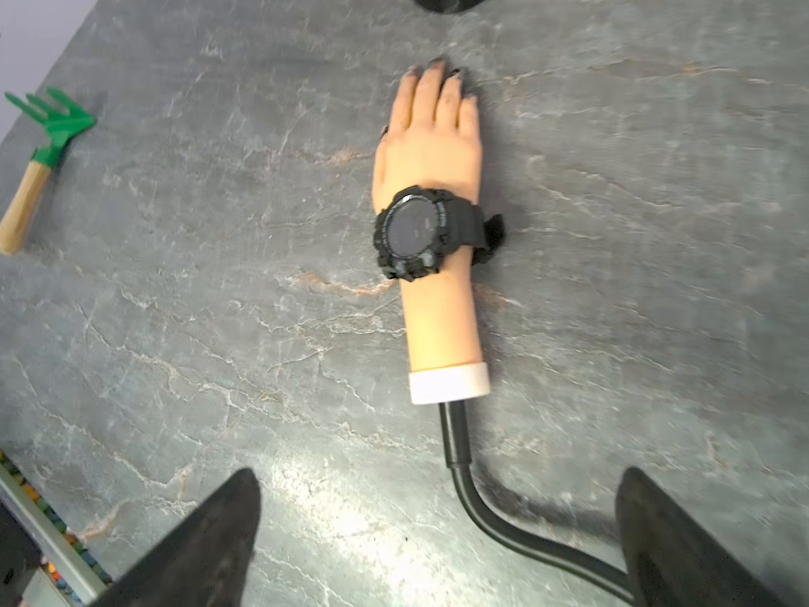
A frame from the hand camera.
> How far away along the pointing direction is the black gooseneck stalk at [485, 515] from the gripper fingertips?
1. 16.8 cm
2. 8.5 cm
2.
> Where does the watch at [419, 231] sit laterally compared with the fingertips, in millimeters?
left by 10 mm
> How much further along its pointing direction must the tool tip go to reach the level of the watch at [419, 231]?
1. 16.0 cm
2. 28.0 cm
1.
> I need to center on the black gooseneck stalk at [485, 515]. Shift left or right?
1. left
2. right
2.
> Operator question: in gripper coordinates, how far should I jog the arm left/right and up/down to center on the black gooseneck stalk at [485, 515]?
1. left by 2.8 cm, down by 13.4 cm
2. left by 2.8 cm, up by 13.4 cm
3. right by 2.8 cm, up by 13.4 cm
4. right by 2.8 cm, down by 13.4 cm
4.
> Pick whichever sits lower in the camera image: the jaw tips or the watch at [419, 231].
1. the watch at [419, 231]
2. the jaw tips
2.
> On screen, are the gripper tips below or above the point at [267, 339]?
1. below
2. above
1.
